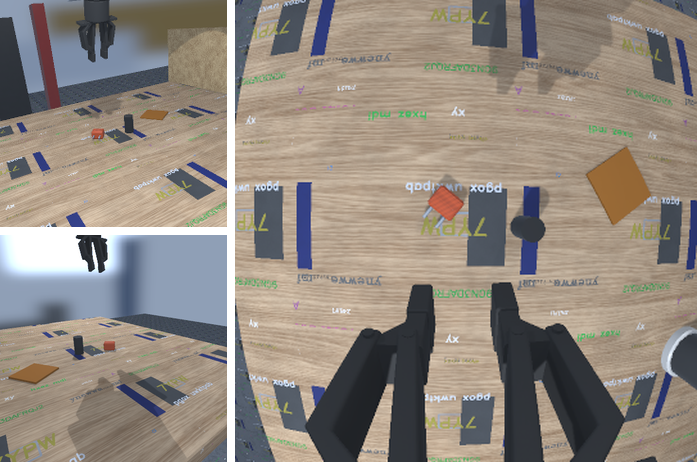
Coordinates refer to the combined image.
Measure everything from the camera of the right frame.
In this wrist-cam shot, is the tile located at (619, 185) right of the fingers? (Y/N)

Y

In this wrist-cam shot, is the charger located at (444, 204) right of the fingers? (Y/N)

N

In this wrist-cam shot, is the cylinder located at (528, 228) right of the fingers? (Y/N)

Y

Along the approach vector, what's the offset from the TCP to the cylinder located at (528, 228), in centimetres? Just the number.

19.0

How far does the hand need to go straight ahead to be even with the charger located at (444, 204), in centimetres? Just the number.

22.0

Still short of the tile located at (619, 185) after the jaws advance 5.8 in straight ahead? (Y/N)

Y

